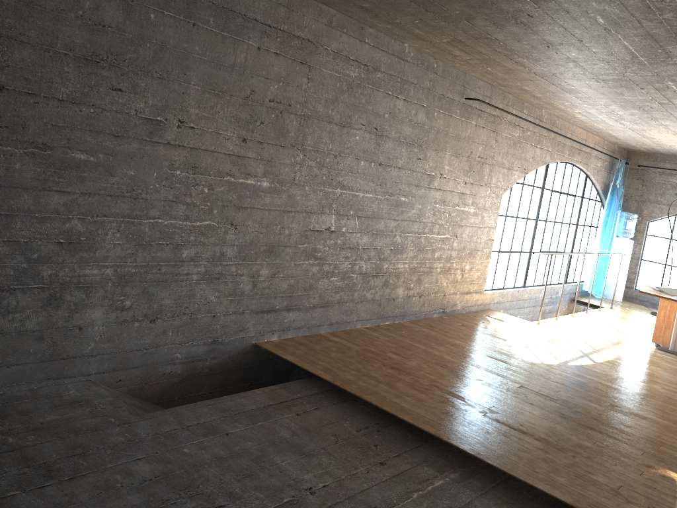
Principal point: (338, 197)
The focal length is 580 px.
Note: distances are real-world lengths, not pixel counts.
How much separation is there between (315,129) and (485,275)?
11.2 feet

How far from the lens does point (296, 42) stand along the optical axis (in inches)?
162

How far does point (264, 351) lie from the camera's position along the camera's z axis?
14.4 ft

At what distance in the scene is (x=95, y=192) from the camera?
126 inches

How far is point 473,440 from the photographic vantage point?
3.26 m

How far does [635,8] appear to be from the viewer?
10.6 ft

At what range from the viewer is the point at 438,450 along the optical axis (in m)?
3.24

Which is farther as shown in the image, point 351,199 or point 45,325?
point 351,199

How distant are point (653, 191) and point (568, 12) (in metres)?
7.42

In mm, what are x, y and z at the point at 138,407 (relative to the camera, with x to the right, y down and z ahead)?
(-1134, 1193, 3308)

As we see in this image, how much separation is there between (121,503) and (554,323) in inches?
227

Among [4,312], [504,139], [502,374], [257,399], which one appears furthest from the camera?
[504,139]

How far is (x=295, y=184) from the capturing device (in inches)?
171

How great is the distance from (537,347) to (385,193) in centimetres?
215

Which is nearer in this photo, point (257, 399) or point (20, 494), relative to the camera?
point (20, 494)

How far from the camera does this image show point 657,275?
909 inches

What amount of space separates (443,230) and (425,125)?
1183 mm

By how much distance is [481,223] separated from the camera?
259 inches

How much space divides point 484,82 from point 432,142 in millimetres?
1084

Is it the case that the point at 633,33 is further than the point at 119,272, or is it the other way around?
the point at 633,33

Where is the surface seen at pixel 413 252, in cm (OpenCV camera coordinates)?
(73, 53, 564)

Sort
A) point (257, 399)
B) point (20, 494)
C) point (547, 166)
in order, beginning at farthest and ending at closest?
point (547, 166), point (257, 399), point (20, 494)

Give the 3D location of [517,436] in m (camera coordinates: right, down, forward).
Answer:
(1.05, 1.40, 3.42)
